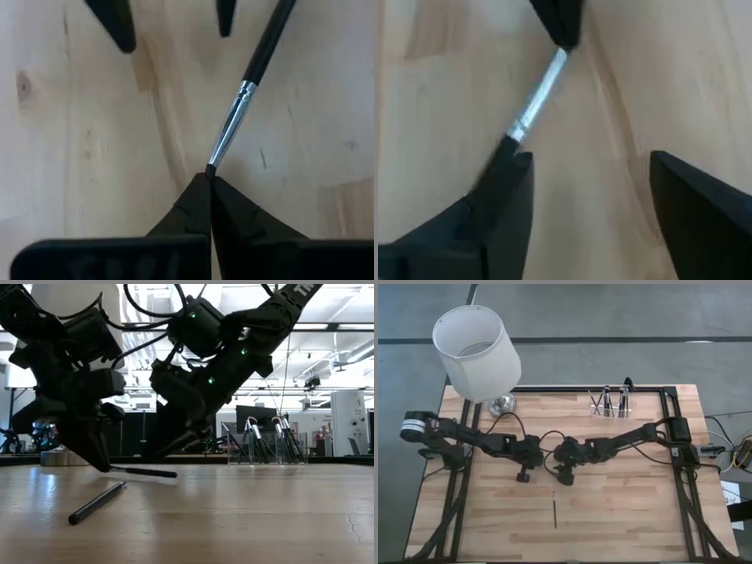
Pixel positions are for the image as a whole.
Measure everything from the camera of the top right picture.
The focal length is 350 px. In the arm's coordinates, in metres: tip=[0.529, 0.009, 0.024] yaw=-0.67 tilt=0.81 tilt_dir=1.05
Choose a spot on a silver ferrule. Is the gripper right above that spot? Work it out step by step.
Silver ferrule: pixel (535, 103)
Where the gripper would land: (603, 186)
Gap right in the image ≈ -0.027 m
Gap up in the image ≈ 0.035 m
Image right, in the arm's axes = (cos(yaw), sin(yaw)) = (cos(-0.67), sin(-0.67)) = (0.784, -0.621)
Image up, in the arm's axes = (-sin(yaw), cos(yaw)) = (0.621, 0.784)
Move = gap right × image right + gap up × image up = -0.027 × (0.784, -0.621) + 0.035 × (0.621, 0.784) = (0.001, 0.044) m
Target = tip + move = (0.529, 0.009) + (0.001, 0.044) = (0.530, 0.053) m
Length of the move = √(0.001² + 0.044²) = 0.044 m
Lined up (within 0.02 m)? 0.044 ≥ 0.02, so no
